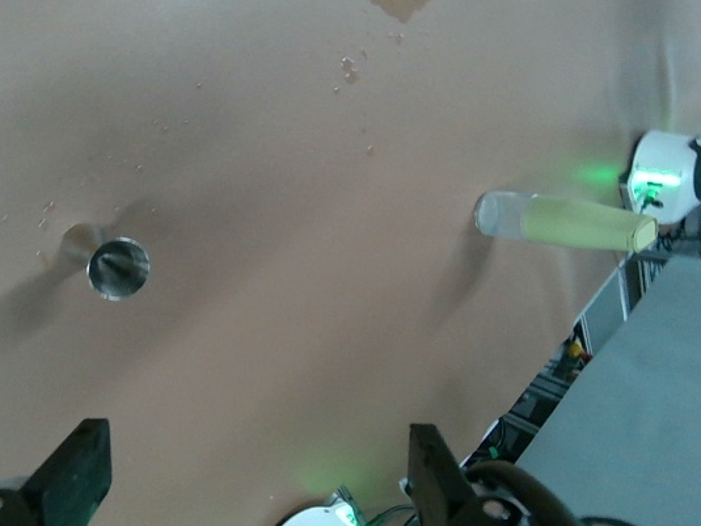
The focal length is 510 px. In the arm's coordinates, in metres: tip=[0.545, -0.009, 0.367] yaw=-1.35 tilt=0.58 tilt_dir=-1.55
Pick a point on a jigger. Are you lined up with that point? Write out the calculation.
Jigger: at (112, 266)
Where the gripper would land: (63, 261)
Gap right in the picture ~ 0.017 m
Gap up in the picture ~ 0.014 m
Picture right, in the arm's axes = (cos(yaw), sin(yaw)) = (cos(-1.35), sin(-1.35)) = (0.219, -0.976)
Picture up, in the arm's axes = (-sin(yaw), cos(yaw)) = (0.976, 0.219)
Move = gap right * picture right + gap up * picture up = 0.017 * (0.219, -0.976) + 0.014 * (0.976, 0.219) = (0.017, -0.014) m
New position = tip + move = (0.545, -0.009) + (0.017, -0.014) = (0.562, -0.023) m
Length of the move = sqrt(0.017**2 + (-0.014)**2) = 0.022 m
Lined up (within 0.02 m)? 0.022 >= 0.02, so no
